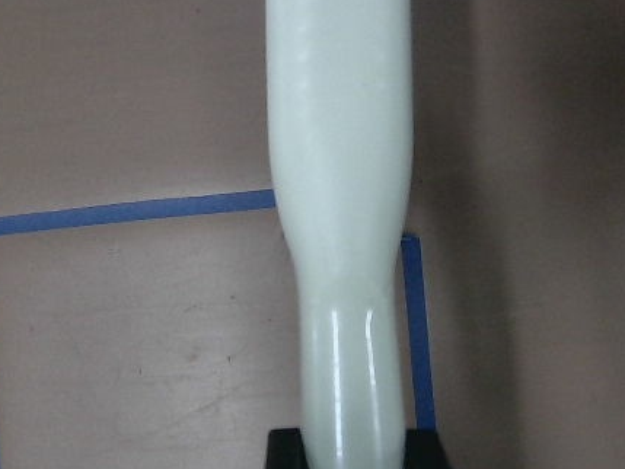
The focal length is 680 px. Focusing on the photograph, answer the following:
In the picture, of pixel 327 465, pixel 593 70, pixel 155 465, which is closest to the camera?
pixel 327 465

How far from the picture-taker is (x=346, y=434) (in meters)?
0.152

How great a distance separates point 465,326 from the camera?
1.160 ft

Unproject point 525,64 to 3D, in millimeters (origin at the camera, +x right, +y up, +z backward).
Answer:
(109, 87, -345)

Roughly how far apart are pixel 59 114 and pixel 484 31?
0.228m

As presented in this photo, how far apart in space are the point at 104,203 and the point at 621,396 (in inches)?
11.41

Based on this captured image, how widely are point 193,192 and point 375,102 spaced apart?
0.208 meters

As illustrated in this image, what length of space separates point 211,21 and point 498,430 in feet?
0.860

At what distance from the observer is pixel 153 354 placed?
1.196ft

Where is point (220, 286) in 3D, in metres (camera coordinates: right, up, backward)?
(-0.049, -0.028, -0.360)

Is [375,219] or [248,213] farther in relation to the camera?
[248,213]

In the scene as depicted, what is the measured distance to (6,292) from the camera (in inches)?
14.48

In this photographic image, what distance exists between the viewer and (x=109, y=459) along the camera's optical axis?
0.369 m

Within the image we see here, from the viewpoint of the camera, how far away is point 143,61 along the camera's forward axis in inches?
14.04

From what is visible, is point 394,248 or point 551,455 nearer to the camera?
point 394,248

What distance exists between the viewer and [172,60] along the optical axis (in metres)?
0.356

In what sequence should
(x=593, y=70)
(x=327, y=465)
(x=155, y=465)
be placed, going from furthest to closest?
(x=155, y=465), (x=593, y=70), (x=327, y=465)

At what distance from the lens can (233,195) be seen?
0.357 meters

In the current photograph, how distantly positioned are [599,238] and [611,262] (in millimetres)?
14

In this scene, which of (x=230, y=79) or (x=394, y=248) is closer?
(x=394, y=248)

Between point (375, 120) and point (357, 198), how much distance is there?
0.067 feet

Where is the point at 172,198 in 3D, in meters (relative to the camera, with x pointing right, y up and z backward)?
(-0.074, 0.019, -0.359)

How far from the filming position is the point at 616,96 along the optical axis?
1.125 feet
